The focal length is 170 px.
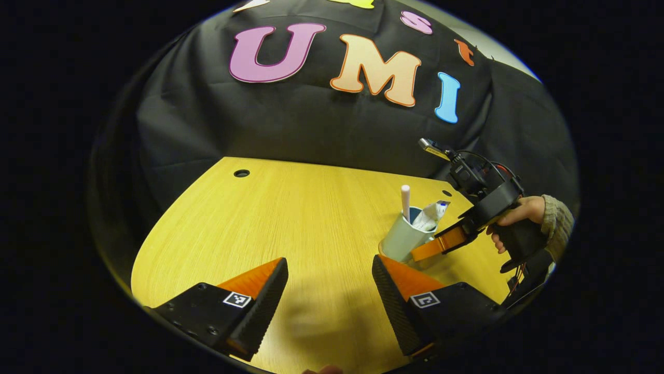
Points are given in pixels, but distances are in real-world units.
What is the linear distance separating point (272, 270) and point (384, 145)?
25.68 inches

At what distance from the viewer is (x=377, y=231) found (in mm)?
370

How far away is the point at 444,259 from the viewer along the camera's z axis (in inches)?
12.08

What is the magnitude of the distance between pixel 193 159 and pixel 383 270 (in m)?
0.72

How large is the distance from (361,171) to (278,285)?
0.63 metres

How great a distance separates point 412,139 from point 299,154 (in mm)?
482

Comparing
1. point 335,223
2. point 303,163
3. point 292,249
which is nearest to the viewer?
point 292,249

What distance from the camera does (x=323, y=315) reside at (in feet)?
0.59

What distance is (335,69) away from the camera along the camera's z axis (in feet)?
1.33

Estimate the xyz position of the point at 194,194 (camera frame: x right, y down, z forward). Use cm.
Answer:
(-38.3, 0.2, 34.4)

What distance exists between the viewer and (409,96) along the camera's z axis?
50.7 cm

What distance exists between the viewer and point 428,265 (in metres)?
0.29

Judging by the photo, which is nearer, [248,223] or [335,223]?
[248,223]

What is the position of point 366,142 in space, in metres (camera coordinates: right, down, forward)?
(0.132, -0.226, 0.616)

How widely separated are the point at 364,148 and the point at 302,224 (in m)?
0.44

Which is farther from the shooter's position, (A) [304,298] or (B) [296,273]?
(B) [296,273]

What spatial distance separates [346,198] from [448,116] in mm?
682

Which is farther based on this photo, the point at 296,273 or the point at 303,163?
the point at 303,163

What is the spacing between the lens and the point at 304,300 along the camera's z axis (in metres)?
0.20

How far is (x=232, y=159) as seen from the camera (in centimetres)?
57.2

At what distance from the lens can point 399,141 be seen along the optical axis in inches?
24.87

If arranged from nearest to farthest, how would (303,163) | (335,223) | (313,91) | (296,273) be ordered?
(296,273) < (335,223) < (313,91) < (303,163)

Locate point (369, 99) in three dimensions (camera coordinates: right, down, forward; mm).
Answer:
(132, -381, 502)
